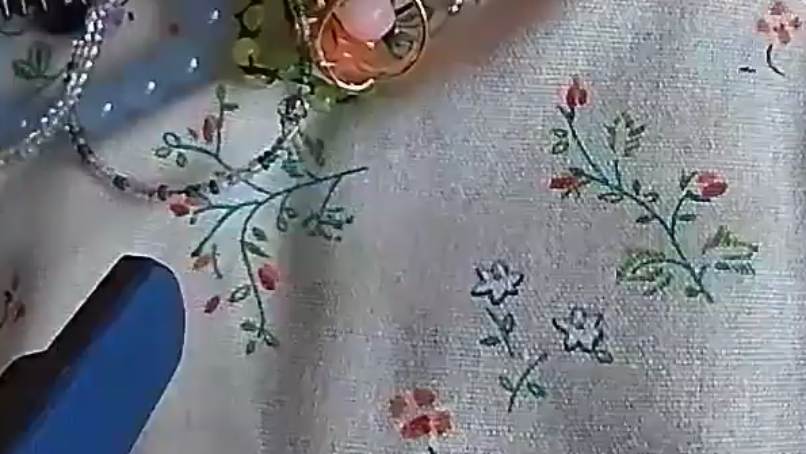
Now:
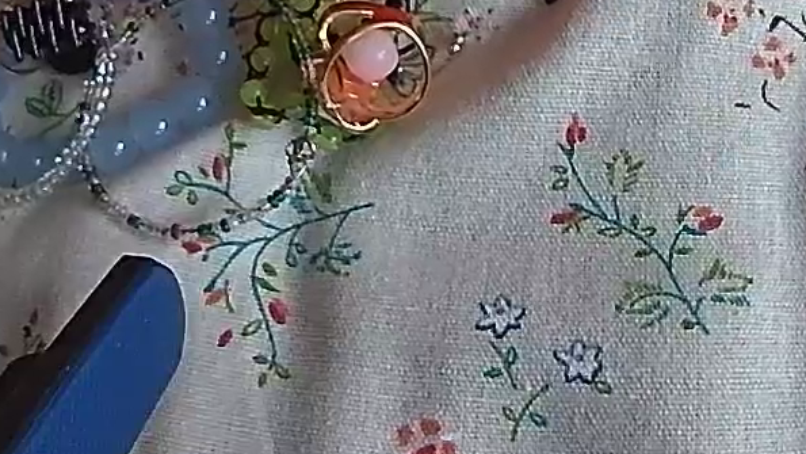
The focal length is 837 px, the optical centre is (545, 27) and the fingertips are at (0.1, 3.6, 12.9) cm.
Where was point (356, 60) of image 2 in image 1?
[352, 18]
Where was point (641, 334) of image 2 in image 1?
[643, 301]
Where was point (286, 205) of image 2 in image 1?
[277, 167]
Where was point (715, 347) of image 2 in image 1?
[719, 316]
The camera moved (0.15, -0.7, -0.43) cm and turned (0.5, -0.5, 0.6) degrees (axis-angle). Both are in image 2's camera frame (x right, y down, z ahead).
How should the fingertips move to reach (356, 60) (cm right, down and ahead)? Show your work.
Same point in image 1: (352, 18)
Lens distortion: small
With the camera's turn undone = (352, 18) rotated by (-0.5, 0.5, -0.6) degrees = (360, 27)
Shift in y = 27 - 60 = -33 px
Pixels from centre = 27 - 27 = 0 px
Depth = (focal length * move down - pixels from centre * move ahead) / shift = (837 * (-0.7) - 0 * (-0.43)) / (-33) = (-585.9 - 0) / (-33) = -585.9 / (-33) = 17.8 cm
Right of the camera = (x - centre x) * depth / focal length = (356 - 545) * 17.8 / 837 = -4.0 cm
Down from the camera = (y - centre y) * depth / focal length = (60 - 27) * 17.8 / 837 = 0.7 cm
Offset = (right, down, depth) - fingertips = (-4.0, 0.7, 17.8) - (0.1, 3.6, 12.9) = (-4.1, -2.9, 4.9) cm
Is that point where the fingertips would close? no
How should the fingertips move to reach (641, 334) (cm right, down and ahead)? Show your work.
Same point in image 1: (643, 301)
Lens distortion: too large to triangulate
Estimated depth: about 15.8 cm
Right of the camera: about 1.9 cm
Down from the camera: about 6.1 cm
Offset = (right, down, depth) - fingertips = (1.9, 6.1, 15.8) - (0.1, 3.6, 12.9) = (1.8, 2.5, 2.9) cm
Is that point where the fingertips would close? no
